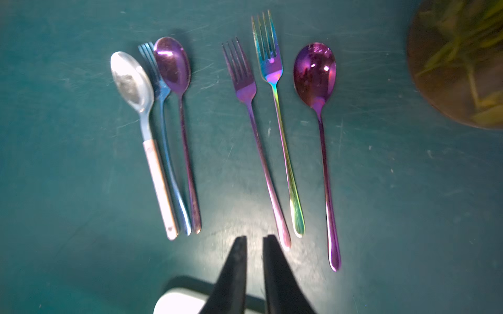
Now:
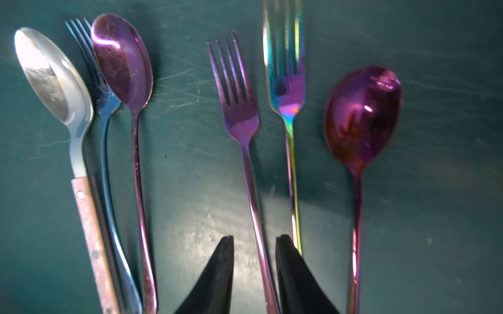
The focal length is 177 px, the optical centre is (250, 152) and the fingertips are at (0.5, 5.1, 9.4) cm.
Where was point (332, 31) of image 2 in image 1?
[293, 28]
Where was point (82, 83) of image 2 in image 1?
[148, 81]
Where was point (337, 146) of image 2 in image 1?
[303, 96]
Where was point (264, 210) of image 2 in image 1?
[266, 146]
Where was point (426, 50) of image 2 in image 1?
[349, 31]
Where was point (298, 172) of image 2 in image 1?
[283, 117]
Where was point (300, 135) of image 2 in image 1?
[282, 93]
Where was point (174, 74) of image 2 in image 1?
[202, 68]
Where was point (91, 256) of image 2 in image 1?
[157, 192]
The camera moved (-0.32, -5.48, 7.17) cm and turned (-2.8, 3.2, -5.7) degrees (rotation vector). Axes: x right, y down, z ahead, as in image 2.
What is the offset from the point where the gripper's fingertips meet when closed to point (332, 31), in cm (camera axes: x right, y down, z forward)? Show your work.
Match in image 1: (293, 28)
Lens distortion: small
Without the rotation = (293, 28) rotated by (2.8, -3.2, 5.7) degrees = (297, 21)
Parallax in x = 297 - 332 = -35 px
Pixels from centre = 297 - 250 = 47 px
Depth = (focal length * move right - pixels from centre * move ahead) / parallax = (177 * (-0.32) - 47 * 7.17) / (-35) = (-56.64 - 336.99) / (-35) = -393.63 / (-35) = 11.2 cm
Right of the camera ≈ 5.3 cm
Down from the camera ≈ -7.2 cm
Offset = (right, down, depth) - fingertips = (5.3, -7.2, 11.2) - (0.5, 5.1, 9.4) = (4.8, -12.3, 1.8) cm
Between the fingers? no
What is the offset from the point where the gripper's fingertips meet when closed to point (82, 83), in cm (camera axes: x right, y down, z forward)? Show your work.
Match in image 1: (148, 81)
Lens distortion: small
Without the rotation = (148, 81) rotated by (2.8, -3.2, 5.7) degrees = (140, 57)
Parallax in x = 140 - 82 = 58 px
Pixels from centre = 140 - 250 = -110 px
Depth = (focal length * move right - pixels from centre * move ahead) / parallax = (177 * (-0.32) - (-110) * 7.17) / 58 = (-56.64 - (-788.7)) / 58 = 732.06 / 58 = 12.6 cm
Right of the camera ≈ -12.0 cm
Down from the camera ≈ -4.6 cm
Offset = (right, down, depth) - fingertips = (-12.0, -4.6, 12.6) - (0.5, 5.1, 9.4) = (-12.5, -9.7, 3.2) cm
Between the fingers? no
